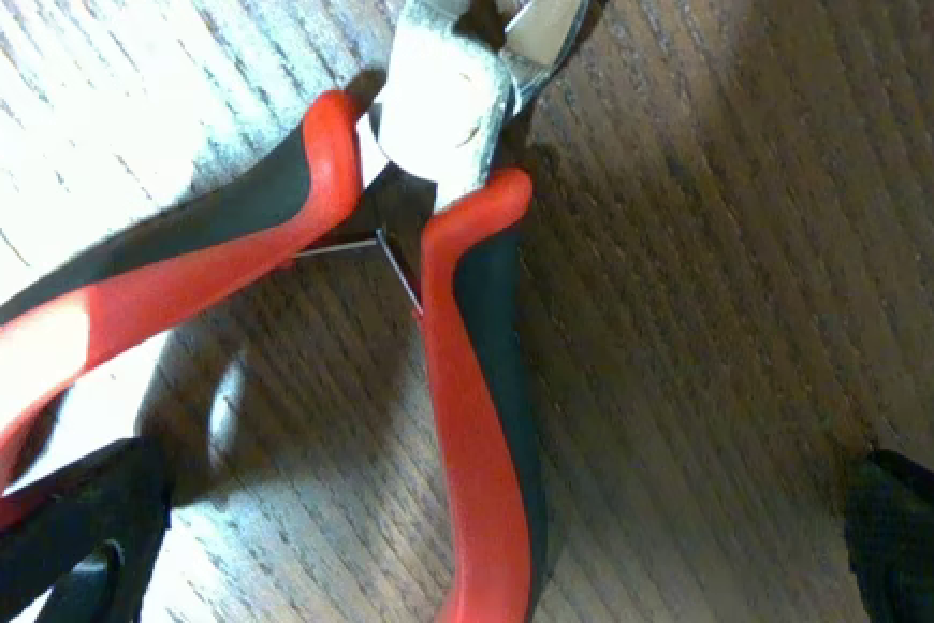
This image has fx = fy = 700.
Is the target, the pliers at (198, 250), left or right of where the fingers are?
I'm going with left.

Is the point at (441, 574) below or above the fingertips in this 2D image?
The point at (441, 574) appears below the fingertips in the 2D image.

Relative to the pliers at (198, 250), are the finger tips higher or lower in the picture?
In the picture, the finger tips appear lower than the pliers at (198, 250).

